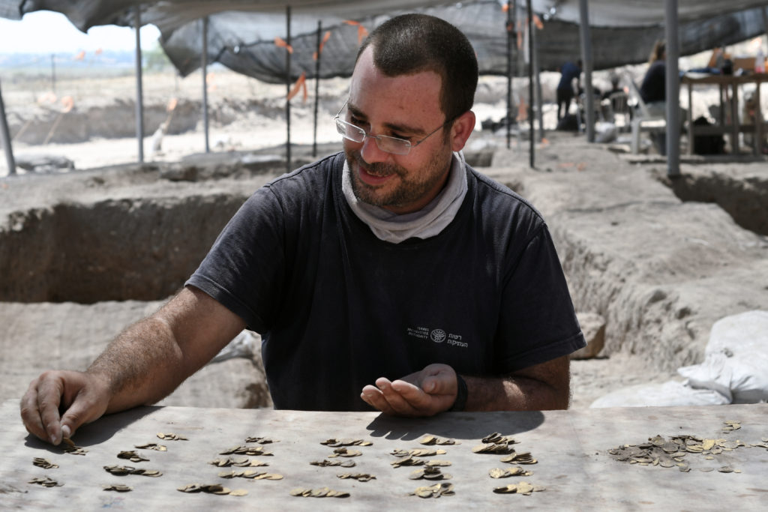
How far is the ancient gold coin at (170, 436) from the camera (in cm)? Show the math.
Opposite edges: (157, 437), (187, 438)
Physical size ≈ 3.7 cm
Size in pixels = √((187 − 157)² + (438 − 437)²) = 30 px
Focal length ≈ 1600 px
Distance = focal length × physical size ÷ size in pixels = 1600 × 3.7 ÷ 30 = 197.3 cm
